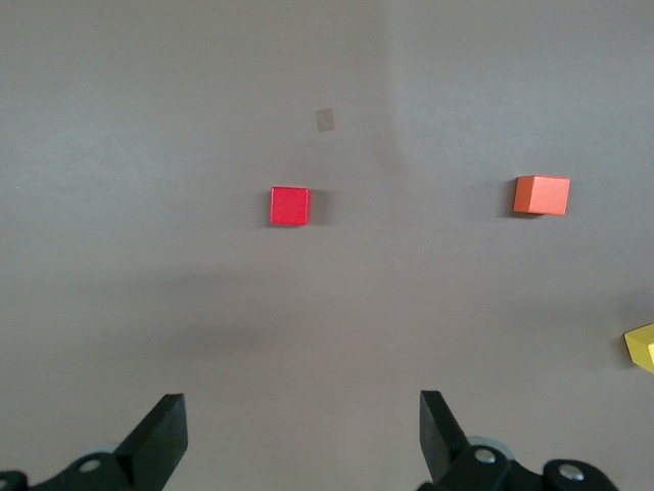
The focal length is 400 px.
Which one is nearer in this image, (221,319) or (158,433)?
(158,433)

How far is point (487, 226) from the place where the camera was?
1.867 ft

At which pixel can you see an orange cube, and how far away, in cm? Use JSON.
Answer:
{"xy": [541, 195], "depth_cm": 51.9}

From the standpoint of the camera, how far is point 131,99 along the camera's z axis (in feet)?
1.817

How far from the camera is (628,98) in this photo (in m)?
0.541

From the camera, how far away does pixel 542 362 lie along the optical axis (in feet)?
1.951

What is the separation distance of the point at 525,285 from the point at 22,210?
749 millimetres

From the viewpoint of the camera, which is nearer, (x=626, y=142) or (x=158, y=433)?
(x=158, y=433)

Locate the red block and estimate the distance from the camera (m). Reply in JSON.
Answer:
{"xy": [289, 206], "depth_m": 0.532}

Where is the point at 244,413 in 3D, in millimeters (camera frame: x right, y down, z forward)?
(-133, 255, 615)

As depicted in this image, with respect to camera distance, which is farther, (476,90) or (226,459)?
(226,459)

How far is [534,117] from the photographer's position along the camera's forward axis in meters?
0.547

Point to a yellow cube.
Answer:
(642,346)

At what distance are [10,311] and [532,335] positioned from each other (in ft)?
2.599

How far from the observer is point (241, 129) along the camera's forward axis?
557mm

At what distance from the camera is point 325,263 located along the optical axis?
0.581 metres

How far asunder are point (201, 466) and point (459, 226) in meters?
0.549

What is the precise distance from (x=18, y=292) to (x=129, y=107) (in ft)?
1.073

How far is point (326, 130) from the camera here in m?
0.555

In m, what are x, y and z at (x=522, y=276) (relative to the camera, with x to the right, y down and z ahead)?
(0.282, 0.039, 0.578)
